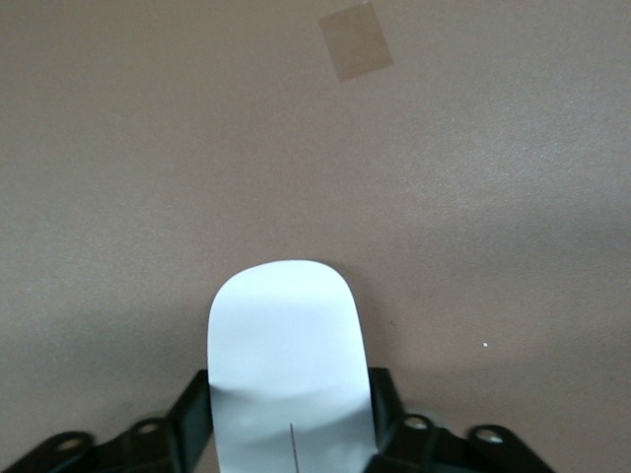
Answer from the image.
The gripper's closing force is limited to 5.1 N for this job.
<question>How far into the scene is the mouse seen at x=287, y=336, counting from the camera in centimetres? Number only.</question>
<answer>14.0</answer>
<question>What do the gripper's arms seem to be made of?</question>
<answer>They seem to be made of black plastic with metal screws.</answer>
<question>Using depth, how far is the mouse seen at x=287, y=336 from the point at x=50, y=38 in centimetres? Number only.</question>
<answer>16.0</answer>
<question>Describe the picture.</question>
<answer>A smooth white object that looks like a computer mouse sits between black gripper arms over a plain beige-brown surface with a small tan square on it.</answer>
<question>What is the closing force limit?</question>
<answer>5.1 N</answer>
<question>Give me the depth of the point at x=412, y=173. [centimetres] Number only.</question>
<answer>14.8</answer>
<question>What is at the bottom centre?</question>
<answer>It is a smooth, rounded white object that looks like a computer mouse.</answer>
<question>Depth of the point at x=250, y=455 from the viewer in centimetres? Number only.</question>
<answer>13.4</answer>
